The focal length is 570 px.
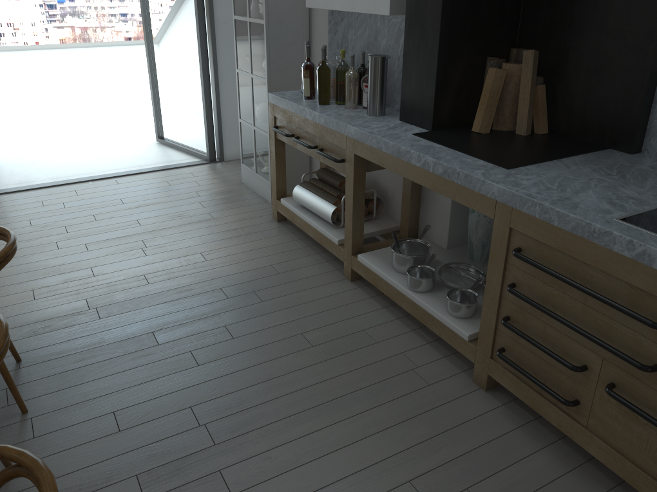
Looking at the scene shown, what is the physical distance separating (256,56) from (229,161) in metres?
15.8

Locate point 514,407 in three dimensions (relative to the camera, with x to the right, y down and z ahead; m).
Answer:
(0.81, 0.70, 2.51)

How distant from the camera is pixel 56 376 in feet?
8.79

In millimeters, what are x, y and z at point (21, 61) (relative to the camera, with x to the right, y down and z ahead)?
(-4284, -2580, 7893)

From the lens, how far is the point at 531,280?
2.22 metres

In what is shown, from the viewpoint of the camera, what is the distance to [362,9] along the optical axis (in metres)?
3.29

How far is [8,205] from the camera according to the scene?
462 cm

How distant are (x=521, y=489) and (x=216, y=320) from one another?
1719 millimetres

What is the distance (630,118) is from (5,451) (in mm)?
2705

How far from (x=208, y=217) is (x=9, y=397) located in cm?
214

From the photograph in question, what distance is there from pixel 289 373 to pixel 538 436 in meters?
1.11

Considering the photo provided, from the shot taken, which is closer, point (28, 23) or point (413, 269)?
point (413, 269)

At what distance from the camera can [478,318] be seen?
2.75 meters

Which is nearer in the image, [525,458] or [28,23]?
[525,458]

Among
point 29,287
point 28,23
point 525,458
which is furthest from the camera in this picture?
point 28,23

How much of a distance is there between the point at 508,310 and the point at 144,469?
61.6 inches

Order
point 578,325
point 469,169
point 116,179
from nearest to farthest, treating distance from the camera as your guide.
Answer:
point 578,325, point 469,169, point 116,179

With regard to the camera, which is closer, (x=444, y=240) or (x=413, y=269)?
(x=413, y=269)

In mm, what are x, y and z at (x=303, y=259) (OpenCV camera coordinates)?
(-168, 89, 3778)

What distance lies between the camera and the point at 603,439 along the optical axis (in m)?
2.09

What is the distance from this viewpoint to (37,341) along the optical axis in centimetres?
293

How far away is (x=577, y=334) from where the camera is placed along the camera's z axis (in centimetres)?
209

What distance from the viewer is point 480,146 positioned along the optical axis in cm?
274
